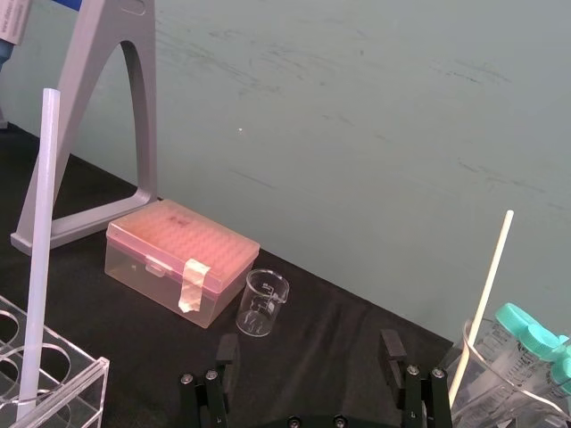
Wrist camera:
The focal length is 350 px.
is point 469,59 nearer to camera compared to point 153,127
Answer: no
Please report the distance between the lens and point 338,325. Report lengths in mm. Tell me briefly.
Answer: Roughly 364 millimeters.
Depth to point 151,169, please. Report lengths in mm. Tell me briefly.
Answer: About 411 millimeters.
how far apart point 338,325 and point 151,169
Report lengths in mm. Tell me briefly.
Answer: Best guess: 276 millimeters.
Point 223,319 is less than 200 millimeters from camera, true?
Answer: no
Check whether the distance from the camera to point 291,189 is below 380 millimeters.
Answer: no
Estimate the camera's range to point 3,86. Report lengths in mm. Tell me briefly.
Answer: Estimated at 850 millimeters.
